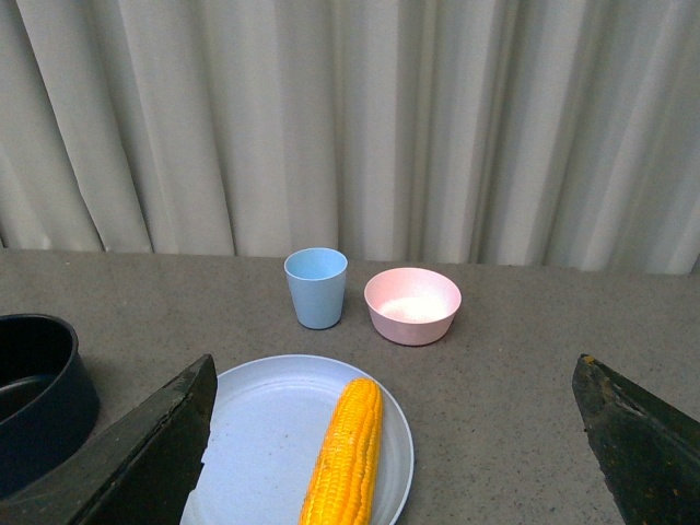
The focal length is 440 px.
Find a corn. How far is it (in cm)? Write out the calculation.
Position in the image: (341, 487)
Opposite edges: (321, 448), (378, 462)
Size in pixels = sqrt((378 - 321)**2 + (462 - 448)**2) = 59 px
Real size ~ 4.6 cm
Depth = focal length * real size / size in pixels = 440 * 4.6 / 59 = 34.3 cm
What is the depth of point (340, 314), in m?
0.57
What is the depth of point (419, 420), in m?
0.43
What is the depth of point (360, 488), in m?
0.32
